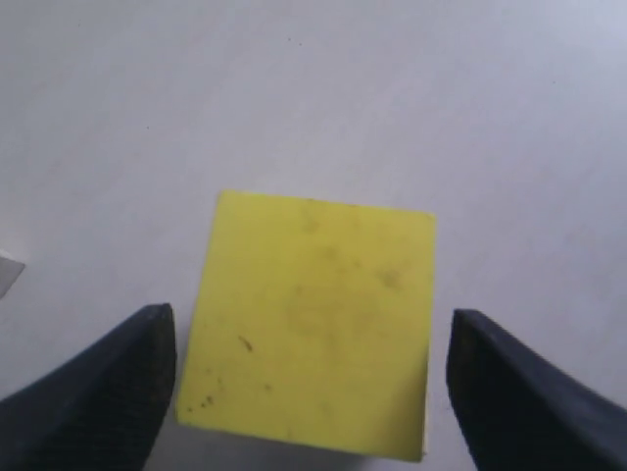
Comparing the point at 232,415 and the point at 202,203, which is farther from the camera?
the point at 202,203

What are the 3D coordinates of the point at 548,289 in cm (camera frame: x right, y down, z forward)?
(12.5, 4.0, 25.8)

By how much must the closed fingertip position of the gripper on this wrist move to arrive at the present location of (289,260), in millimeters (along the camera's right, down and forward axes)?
(-7, -20, 3)

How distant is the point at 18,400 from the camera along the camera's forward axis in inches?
2.94

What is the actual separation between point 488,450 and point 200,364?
0.066m

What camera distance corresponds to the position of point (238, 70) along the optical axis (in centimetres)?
30.2

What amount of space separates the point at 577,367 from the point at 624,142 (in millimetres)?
131

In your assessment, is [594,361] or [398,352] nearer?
[398,352]

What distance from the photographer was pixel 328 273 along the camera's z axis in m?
0.122

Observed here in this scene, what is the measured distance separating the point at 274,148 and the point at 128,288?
0.372 feet

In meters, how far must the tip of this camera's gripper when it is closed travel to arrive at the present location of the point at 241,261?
0.028

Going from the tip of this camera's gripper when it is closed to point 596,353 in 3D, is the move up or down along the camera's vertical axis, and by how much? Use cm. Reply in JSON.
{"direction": "down", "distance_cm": 3.9}

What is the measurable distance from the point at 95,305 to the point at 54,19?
0.191 m

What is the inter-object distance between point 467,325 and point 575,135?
0.223 m

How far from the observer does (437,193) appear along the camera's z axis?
0.275 m

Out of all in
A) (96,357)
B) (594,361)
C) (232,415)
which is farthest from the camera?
(594,361)

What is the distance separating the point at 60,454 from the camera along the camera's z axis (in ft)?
0.223

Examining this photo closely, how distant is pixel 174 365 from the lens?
4.74 inches

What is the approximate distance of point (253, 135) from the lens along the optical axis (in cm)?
28.9

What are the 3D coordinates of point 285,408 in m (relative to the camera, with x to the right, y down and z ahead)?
(-0.006, 0.045, 0.112)

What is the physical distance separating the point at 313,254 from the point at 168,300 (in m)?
0.163

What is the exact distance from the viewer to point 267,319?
0.119 meters

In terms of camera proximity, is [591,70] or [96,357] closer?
[96,357]

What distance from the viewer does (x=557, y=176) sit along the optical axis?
0.903 ft

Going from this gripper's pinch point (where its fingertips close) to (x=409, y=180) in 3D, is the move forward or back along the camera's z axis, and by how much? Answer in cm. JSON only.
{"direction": "forward", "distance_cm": 15.8}

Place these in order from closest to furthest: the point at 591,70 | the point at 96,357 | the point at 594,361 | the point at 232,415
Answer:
the point at 96,357 → the point at 232,415 → the point at 594,361 → the point at 591,70

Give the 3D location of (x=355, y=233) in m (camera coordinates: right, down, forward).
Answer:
(0.011, 0.005, 0.125)
